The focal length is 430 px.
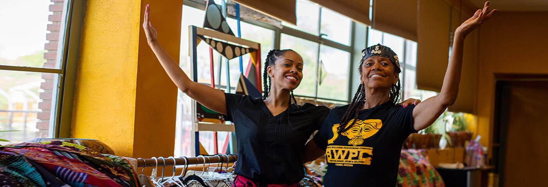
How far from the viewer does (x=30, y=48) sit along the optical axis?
2.30 meters

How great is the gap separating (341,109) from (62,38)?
64.3 inches

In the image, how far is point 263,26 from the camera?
3699 mm

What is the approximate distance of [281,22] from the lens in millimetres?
3654

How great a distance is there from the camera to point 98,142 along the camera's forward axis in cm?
210

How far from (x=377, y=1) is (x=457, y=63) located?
10.3ft

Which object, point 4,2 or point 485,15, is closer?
point 485,15

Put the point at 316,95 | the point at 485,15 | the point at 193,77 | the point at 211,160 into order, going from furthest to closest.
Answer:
the point at 316,95 → the point at 193,77 → the point at 211,160 → the point at 485,15

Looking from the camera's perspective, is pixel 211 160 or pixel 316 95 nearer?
pixel 211 160

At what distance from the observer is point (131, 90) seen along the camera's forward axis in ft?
7.63

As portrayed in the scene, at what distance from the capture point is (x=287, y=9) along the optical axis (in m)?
3.21

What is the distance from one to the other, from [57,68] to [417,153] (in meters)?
3.41

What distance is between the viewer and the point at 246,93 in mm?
2846

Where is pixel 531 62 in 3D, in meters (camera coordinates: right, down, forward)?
(4.03, -0.48, 6.66)

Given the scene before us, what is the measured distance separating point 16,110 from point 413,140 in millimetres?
4229

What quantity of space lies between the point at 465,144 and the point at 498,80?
4.25ft

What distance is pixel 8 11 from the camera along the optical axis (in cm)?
223

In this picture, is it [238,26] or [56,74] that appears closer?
[56,74]

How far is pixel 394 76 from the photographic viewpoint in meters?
1.76

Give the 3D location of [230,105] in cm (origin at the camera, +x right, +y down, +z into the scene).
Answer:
(-19, 5, 185)

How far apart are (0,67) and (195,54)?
3.31 feet

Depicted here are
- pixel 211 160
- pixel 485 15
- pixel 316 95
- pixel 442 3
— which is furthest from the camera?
pixel 442 3

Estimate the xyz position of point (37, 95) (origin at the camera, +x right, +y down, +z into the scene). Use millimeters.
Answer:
(-1301, 12, 2344)
